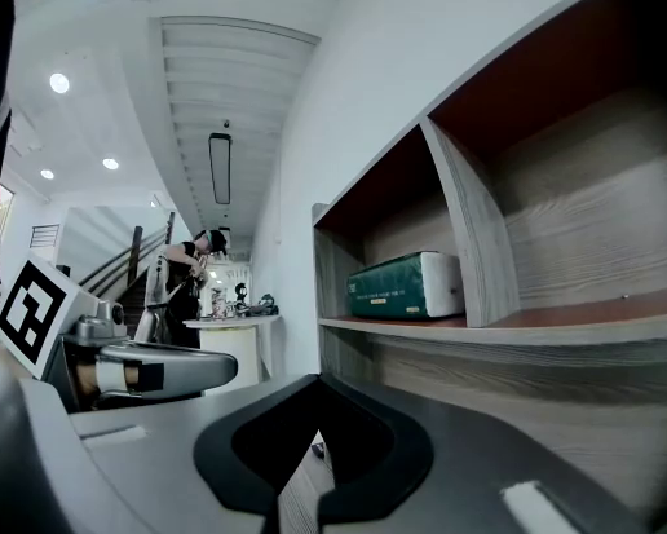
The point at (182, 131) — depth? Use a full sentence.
The camera sees the point at (182, 131) at a depth of 1.45m.

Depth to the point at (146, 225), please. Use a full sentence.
The camera sees the point at (146, 225) at a depth of 3.12m.

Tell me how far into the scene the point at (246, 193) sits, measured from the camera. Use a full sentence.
In this image, the depth of the point at (246, 193) is roughly 2.63m.

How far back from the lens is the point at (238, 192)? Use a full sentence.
The range from the camera to the point at (238, 192) is 2.58m.

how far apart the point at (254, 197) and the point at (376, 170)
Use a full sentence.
A string stretched from the point at (254, 197) to the point at (376, 170) would measure 2.95m.

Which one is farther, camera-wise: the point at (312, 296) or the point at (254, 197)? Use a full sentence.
Comparing the point at (312, 296) with the point at (254, 197), the object at greater depth is the point at (254, 197).

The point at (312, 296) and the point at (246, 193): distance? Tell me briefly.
Straight-line distance, the point at (312, 296) to the point at (246, 193): 2.50m.

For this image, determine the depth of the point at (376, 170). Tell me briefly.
The point at (376, 170) sits 0.26m from the camera.

